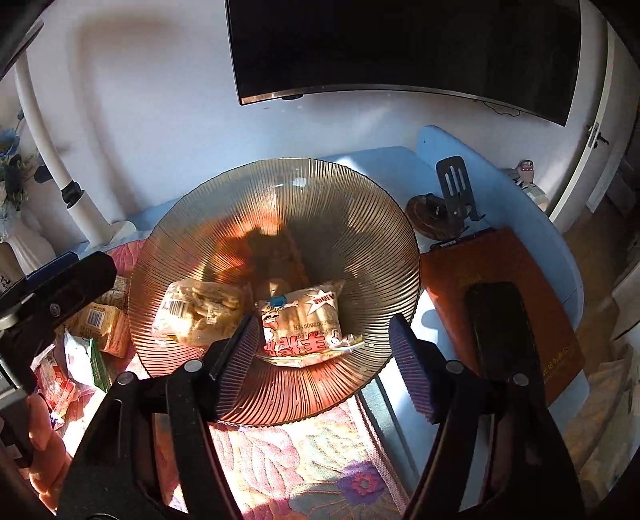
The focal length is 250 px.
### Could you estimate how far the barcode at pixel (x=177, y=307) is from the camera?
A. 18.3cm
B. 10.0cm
A.

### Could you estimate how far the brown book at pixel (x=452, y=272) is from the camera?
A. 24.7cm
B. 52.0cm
A.

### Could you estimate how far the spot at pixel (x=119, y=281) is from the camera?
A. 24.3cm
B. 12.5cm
A.

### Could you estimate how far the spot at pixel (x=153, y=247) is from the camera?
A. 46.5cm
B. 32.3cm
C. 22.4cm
C.

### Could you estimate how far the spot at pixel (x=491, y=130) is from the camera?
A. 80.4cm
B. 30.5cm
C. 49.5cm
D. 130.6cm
C.

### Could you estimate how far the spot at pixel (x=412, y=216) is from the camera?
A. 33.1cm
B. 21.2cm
A.

